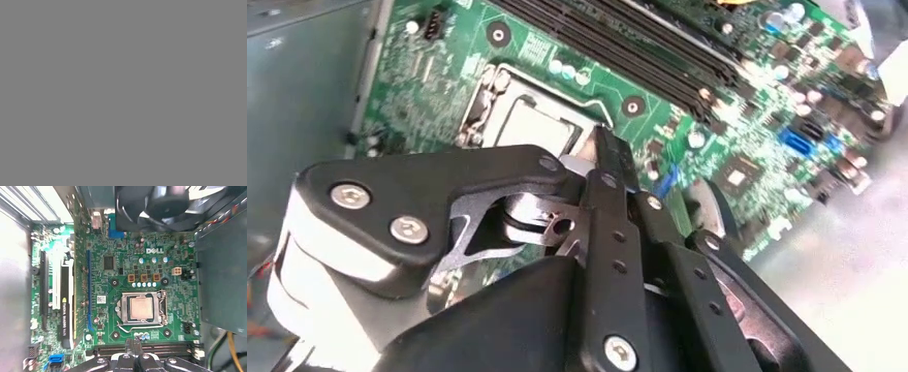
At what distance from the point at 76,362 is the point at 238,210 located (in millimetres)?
277

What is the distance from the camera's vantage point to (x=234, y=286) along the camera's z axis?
17.2 cm

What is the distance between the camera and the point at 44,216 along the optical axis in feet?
0.675

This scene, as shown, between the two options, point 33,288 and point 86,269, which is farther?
point 33,288

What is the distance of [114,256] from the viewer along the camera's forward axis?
230mm

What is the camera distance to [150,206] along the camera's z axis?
0.131 meters

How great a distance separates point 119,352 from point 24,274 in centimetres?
17.4

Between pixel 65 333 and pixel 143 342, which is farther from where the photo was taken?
pixel 143 342

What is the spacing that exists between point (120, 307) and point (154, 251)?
99 millimetres

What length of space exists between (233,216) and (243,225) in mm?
18

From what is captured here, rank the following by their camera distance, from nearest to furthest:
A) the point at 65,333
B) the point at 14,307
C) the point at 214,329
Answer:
the point at 65,333 → the point at 14,307 → the point at 214,329

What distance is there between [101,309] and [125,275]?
0.199ft

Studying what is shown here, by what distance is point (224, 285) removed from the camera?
0.622ft

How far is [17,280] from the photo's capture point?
0.662 ft

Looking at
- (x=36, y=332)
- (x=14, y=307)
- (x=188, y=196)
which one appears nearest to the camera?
(x=188, y=196)

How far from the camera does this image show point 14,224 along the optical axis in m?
0.197

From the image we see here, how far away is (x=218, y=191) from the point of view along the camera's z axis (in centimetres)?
12.4

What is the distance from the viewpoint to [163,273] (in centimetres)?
23.2

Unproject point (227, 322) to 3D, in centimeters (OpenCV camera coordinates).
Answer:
(12.7, 5.0, 18.4)

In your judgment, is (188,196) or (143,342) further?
(143,342)

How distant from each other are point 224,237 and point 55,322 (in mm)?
252

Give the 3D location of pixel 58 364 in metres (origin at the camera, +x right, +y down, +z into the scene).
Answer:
(-0.089, 0.115, 0.208)

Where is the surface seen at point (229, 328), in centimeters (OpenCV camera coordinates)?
(12.7, 5.6, 17.9)
